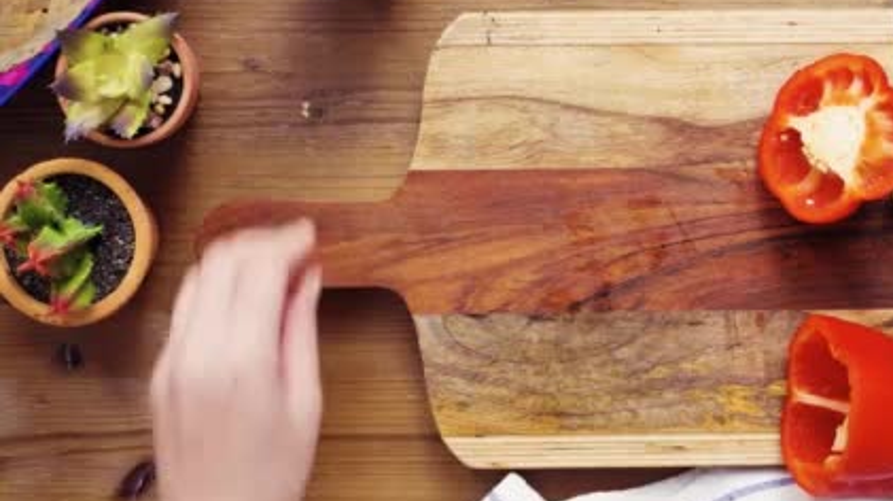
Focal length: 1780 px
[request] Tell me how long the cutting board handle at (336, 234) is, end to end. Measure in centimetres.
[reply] 9 cm or so.
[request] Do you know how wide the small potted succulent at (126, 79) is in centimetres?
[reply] About 7 cm, judging by the image.
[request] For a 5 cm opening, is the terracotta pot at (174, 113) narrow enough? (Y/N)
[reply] N
